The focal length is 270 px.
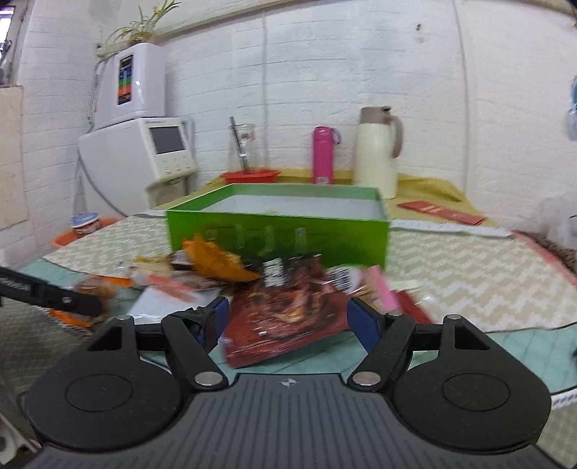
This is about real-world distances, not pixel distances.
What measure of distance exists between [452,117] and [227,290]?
83.1 cm

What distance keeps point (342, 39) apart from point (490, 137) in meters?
0.575

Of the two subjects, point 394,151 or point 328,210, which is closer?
point 328,210

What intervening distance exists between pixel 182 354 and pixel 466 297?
27.8cm

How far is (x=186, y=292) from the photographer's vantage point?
0.219m

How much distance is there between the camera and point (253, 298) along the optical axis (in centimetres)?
22.7

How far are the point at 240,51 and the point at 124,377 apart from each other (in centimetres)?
100.1

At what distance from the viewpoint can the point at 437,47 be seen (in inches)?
23.95

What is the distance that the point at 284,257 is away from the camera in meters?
0.303

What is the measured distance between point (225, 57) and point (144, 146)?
0.429m

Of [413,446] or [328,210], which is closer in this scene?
[413,446]

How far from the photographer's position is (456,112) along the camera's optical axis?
2.192 feet

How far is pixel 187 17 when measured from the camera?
0.735 m

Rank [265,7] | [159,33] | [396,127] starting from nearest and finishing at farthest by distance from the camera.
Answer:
[396,127]
[265,7]
[159,33]

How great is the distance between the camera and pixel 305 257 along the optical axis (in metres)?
0.277

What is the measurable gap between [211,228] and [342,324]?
20.2 cm

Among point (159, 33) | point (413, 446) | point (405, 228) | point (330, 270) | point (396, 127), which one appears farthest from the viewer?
point (159, 33)

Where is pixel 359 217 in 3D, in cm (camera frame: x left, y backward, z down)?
(-12.5, -47.0, -3.2)

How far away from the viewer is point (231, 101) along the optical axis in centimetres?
84.4

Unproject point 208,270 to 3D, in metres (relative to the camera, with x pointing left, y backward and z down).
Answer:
(0.078, -0.248, 0.034)

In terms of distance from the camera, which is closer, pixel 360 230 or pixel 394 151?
pixel 360 230

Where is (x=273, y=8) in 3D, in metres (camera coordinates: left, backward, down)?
(0.059, -0.691, -0.789)

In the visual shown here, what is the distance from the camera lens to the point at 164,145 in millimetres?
782
